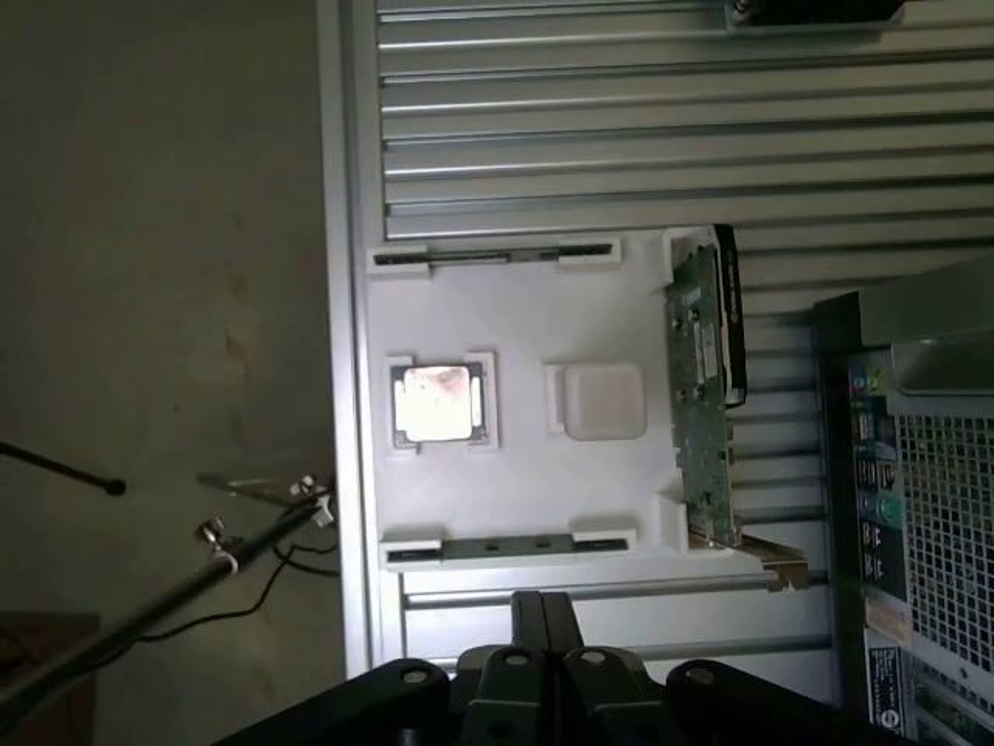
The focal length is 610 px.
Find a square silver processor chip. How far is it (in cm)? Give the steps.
Position in the image: (437, 397)
Opposite edges: (394, 406), (482, 403)
Size in pixels = √((482 − 394)² + (406 − 403)²) = 88 px
Actual size ≈ 5.1 cm
Depth = focal length × actual size ÷ size in pixels = 610 × 5.1 ÷ 88 = 35.4 cm
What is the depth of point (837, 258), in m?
0.375
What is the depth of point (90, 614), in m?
1.240
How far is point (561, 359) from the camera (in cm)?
36.3
